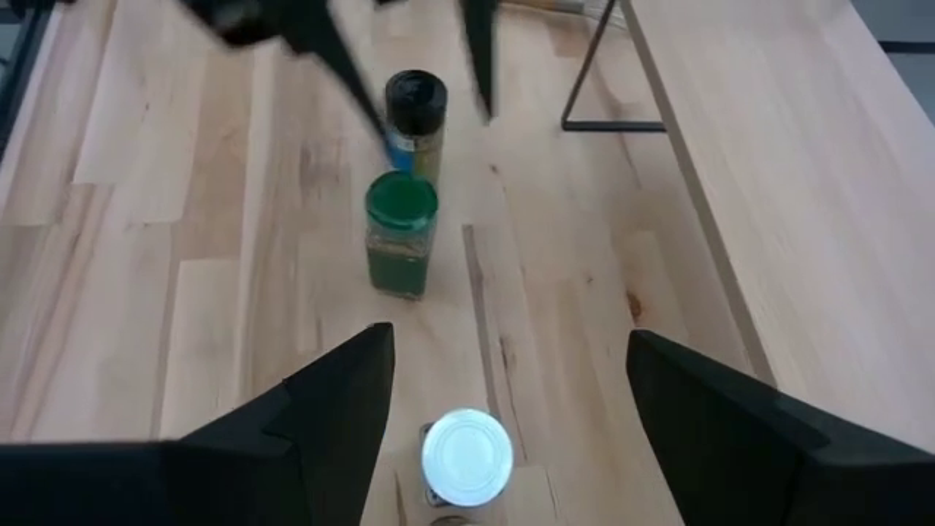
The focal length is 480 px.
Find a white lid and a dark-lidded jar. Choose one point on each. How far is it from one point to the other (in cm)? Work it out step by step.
White lid: at (465, 447), depth ≈ 23.1 cm
Dark-lidded jar: at (401, 195), depth ≈ 28.9 cm
Difference in the image plane ≈ 13.8 cm
Depth difference = 28.9 - 23.1 = 5.8 cm
Total distance = √(difference in the image plane² + depth difference²) = √(13.8² + 5.8²) = 15.0 cm
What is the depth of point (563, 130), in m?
0.472
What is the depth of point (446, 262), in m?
0.393
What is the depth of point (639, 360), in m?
0.101
